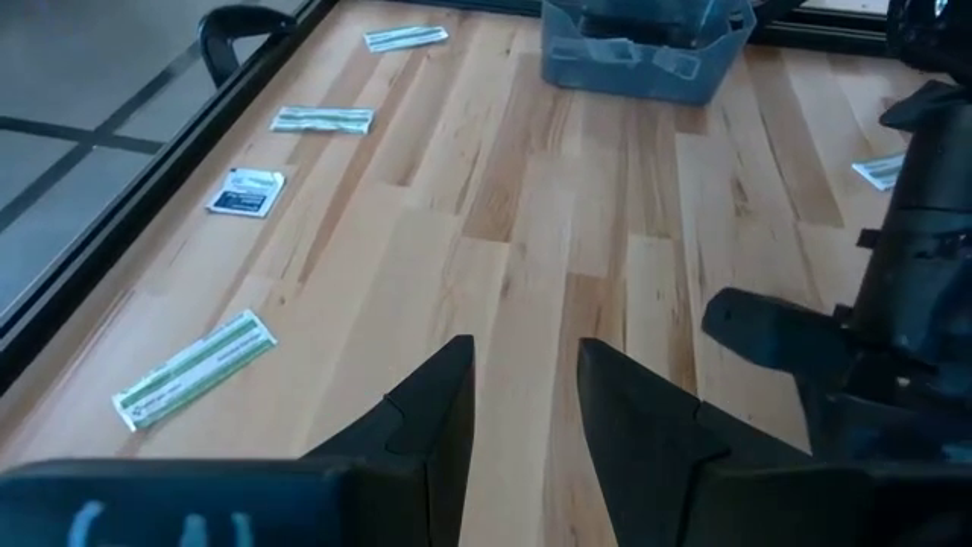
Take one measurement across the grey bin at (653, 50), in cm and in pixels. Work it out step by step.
True size ≈ 18.6 cm
Opposite edges: (542, 52), (738, 52)
Size in pixels = 738 − 542 = 196 px
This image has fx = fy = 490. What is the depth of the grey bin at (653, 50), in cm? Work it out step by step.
Distance = focal length × true size ÷ size in pixels = 490 × 18.6 ÷ 196 = 46.5 cm
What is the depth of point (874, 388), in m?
0.225
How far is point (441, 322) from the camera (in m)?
0.333
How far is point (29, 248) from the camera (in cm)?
153.7
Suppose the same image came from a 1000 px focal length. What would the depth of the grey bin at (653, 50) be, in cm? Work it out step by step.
Distance = focal length × true size ÷ size in pixels = 1000 × 18.6 ÷ 196 = 94.9 cm
